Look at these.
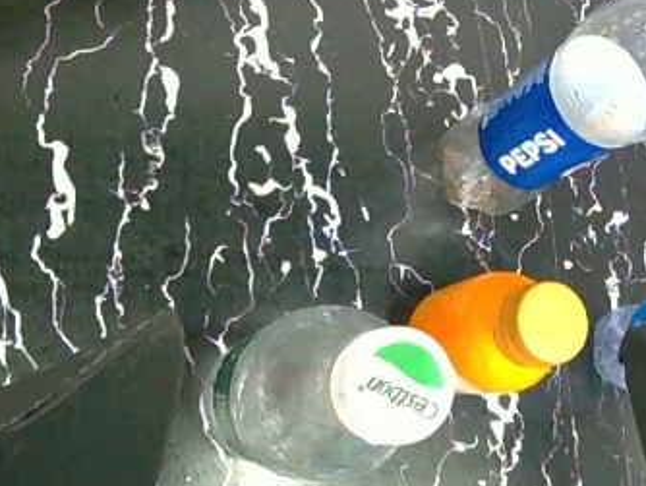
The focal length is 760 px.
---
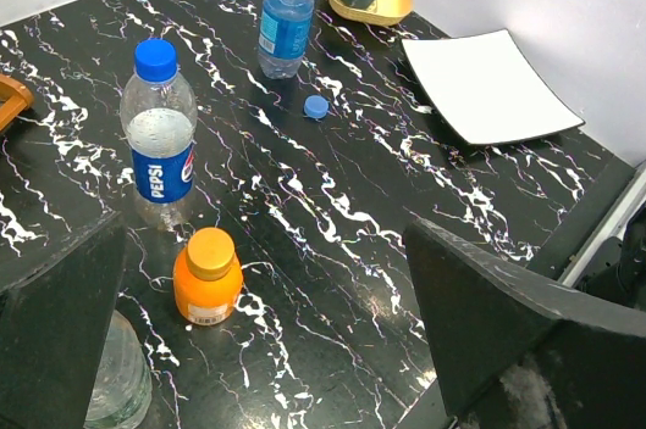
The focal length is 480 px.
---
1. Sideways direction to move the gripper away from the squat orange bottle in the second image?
right
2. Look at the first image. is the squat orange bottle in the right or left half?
right
